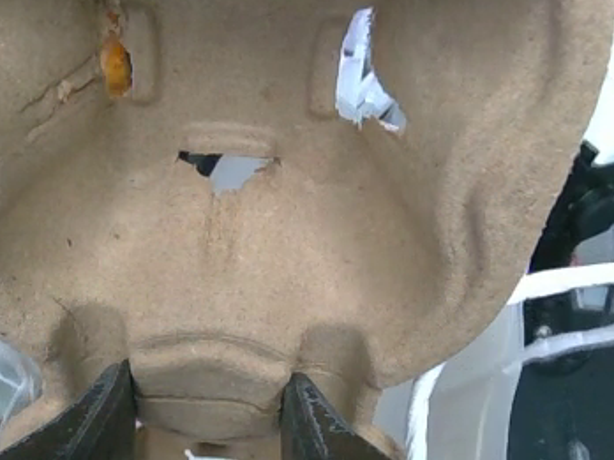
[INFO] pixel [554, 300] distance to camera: 56.7 cm
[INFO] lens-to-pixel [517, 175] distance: 10.8 cm
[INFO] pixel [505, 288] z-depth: 12.1 cm
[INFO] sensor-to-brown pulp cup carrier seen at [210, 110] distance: 14.4 cm
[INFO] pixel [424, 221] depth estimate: 12.4 cm
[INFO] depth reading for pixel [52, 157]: 12.5 cm
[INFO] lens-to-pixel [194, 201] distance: 14.6 cm
